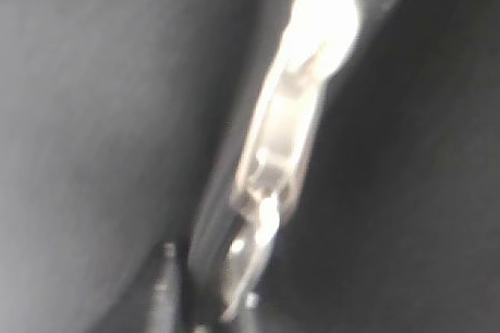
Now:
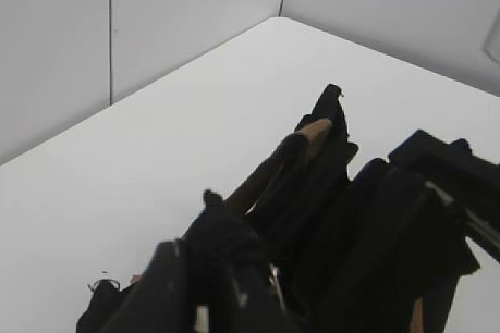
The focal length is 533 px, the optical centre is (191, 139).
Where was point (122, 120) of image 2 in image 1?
out of view
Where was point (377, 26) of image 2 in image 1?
out of view
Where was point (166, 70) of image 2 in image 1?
out of view
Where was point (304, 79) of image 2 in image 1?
out of view
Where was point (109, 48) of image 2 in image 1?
out of view
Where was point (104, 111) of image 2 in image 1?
out of view
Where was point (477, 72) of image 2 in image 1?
out of view
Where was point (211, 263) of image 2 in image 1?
on the gripper
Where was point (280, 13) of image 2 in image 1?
out of view
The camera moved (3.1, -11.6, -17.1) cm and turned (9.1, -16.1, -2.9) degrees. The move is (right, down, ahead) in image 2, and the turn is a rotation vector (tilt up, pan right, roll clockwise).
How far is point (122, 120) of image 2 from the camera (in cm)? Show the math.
Match in image 1: out of view, so can't triangulate
Depth by eye ~ 57.6 cm
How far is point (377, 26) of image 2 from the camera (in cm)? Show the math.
Match in image 1: out of view, so can't triangulate
Depth by eye ~ 79.7 cm
